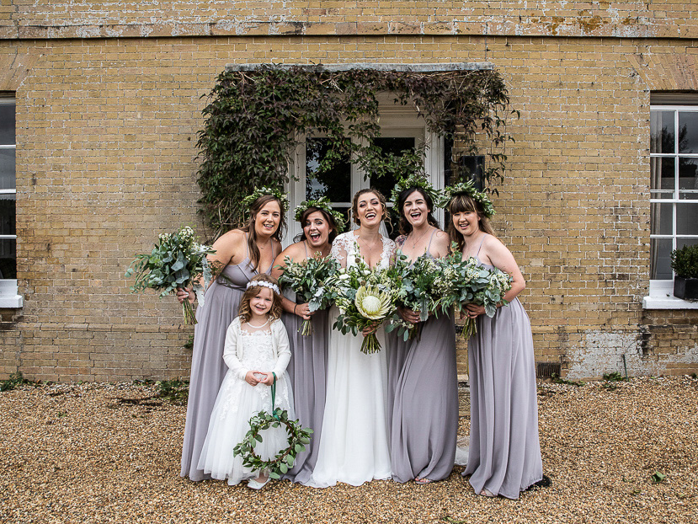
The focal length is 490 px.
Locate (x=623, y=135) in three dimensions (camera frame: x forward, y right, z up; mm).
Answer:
(6019, 3447, 1591)

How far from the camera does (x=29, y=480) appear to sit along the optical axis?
3.51 m

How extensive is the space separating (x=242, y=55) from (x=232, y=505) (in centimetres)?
515

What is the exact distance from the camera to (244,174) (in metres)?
5.62

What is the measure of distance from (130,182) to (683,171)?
718 cm

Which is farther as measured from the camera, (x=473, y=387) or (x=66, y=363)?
(x=66, y=363)

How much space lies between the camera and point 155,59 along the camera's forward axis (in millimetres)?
6177

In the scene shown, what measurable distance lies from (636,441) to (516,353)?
183 cm

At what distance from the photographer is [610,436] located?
13.7ft

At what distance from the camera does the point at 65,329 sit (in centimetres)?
621

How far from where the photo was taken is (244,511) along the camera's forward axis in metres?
2.97

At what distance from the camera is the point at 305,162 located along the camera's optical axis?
633 cm

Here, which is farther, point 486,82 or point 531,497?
point 486,82

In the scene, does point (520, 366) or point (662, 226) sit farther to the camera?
point (662, 226)

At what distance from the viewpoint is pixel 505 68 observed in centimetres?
606

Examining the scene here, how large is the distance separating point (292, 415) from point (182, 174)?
12.7ft

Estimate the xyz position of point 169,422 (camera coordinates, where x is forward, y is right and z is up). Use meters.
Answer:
(4.76, -1.73, -1.55)

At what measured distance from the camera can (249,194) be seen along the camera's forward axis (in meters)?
5.72

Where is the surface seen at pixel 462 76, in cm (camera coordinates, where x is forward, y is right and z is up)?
(558, 131, 214)

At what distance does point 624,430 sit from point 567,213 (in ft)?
8.99

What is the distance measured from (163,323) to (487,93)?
15.9 ft
